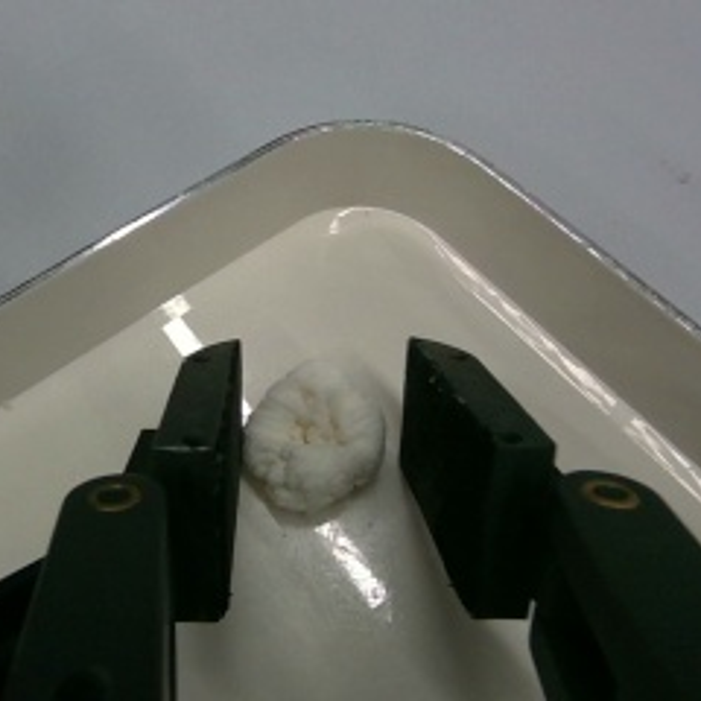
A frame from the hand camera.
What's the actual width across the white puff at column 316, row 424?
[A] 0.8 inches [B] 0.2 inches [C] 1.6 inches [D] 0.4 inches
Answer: A
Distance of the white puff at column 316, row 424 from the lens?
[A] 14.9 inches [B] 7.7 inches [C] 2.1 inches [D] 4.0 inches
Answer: D
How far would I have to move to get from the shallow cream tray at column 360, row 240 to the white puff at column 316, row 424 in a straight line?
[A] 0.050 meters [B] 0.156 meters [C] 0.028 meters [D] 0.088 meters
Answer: A
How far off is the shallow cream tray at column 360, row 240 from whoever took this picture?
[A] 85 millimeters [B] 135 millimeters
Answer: B
